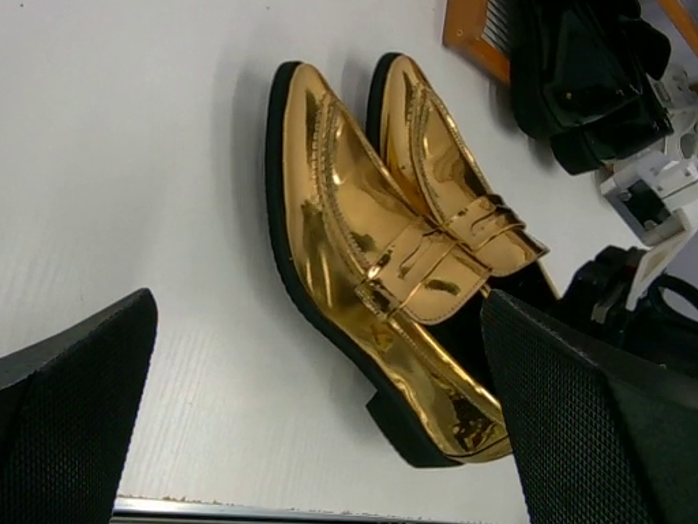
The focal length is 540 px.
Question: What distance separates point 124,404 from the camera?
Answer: I'd estimate 12.7 centimeters.

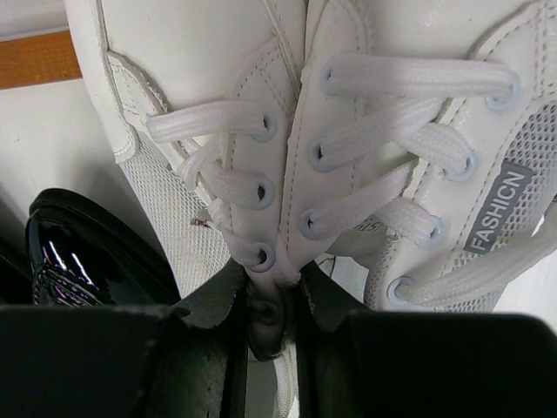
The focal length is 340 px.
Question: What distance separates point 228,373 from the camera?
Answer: I'd estimate 5.9 centimeters.

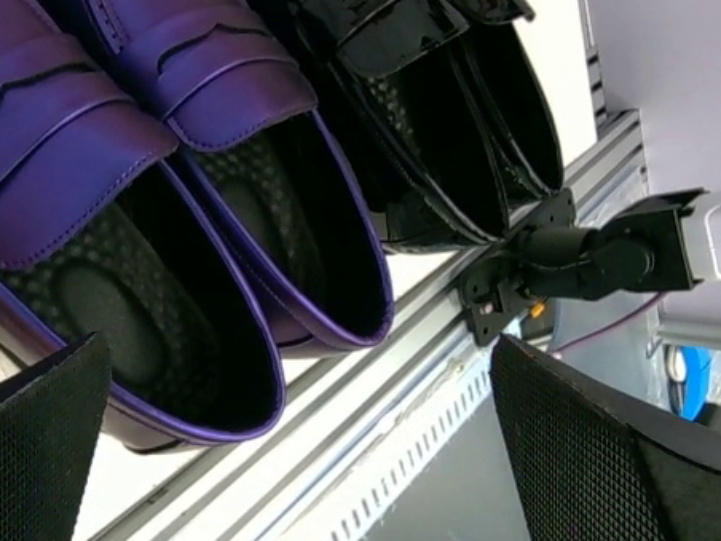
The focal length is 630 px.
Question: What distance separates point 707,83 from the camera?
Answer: I'd estimate 71.8 centimeters.

